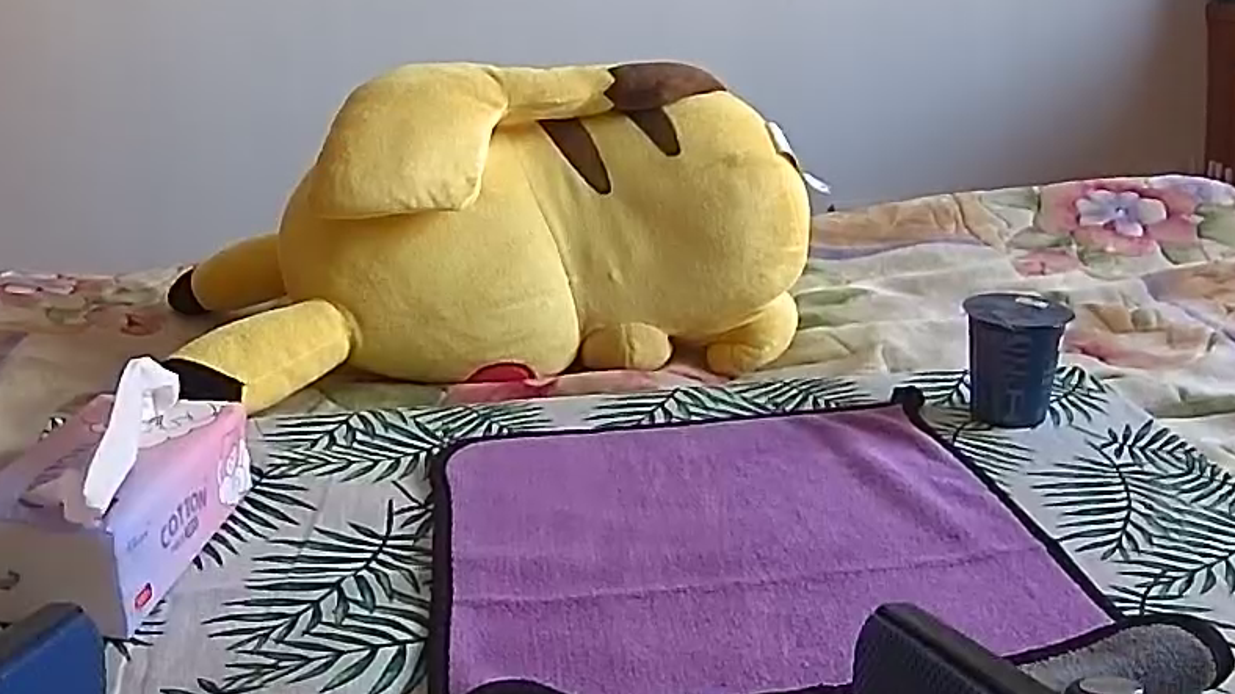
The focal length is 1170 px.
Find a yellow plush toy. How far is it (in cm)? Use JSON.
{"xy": [472, 216], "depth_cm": 76.6}
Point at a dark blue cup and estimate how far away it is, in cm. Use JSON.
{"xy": [1011, 323], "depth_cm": 60.9}
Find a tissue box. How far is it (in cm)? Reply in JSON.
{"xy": [27, 542], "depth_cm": 45.5}
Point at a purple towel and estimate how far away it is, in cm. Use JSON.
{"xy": [629, 585], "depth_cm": 48.3}
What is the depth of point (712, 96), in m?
0.82
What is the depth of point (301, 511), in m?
0.57
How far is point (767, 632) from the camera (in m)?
0.44
